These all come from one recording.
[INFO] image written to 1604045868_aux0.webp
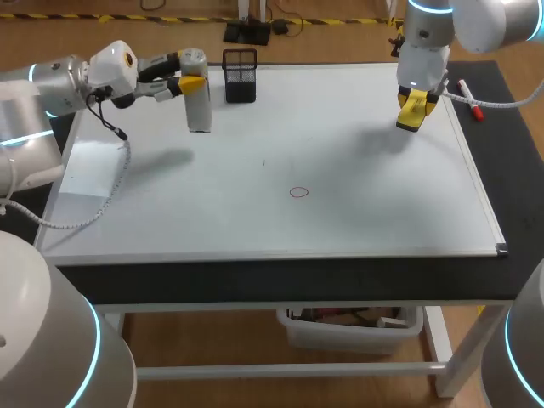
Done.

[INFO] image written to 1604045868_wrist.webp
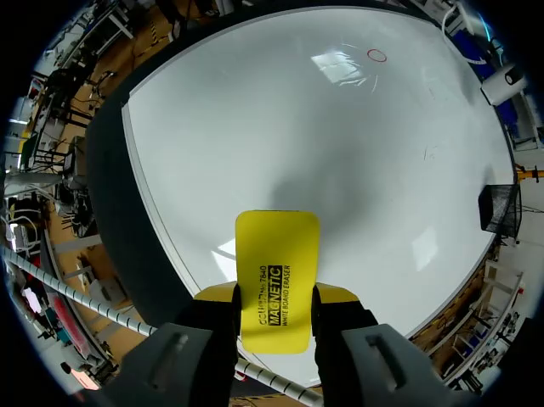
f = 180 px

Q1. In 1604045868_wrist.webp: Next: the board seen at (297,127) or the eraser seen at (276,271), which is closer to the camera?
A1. eraser

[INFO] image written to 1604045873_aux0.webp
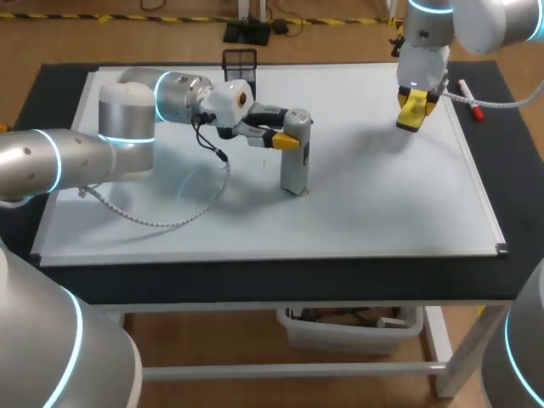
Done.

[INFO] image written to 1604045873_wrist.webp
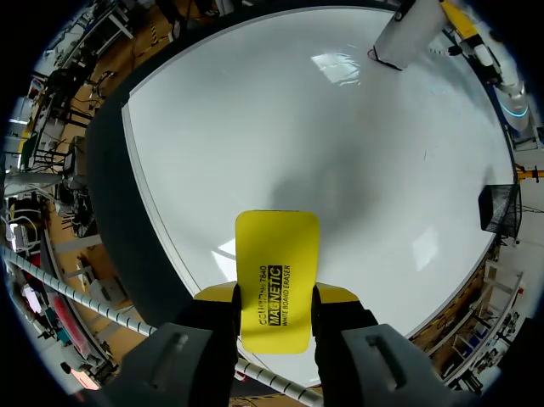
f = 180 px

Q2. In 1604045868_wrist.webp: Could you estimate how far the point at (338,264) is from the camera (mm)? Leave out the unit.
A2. 177

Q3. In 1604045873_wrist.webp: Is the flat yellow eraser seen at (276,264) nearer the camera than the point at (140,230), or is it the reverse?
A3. flat yellow eraser seen at (276,264)

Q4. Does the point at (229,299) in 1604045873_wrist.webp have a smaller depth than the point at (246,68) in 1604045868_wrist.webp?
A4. yes

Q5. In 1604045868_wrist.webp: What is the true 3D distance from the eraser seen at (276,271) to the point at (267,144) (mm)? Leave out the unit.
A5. 128

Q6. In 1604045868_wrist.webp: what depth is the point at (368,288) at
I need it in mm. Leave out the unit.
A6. 177

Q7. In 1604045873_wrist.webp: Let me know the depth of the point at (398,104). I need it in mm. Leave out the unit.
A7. 164

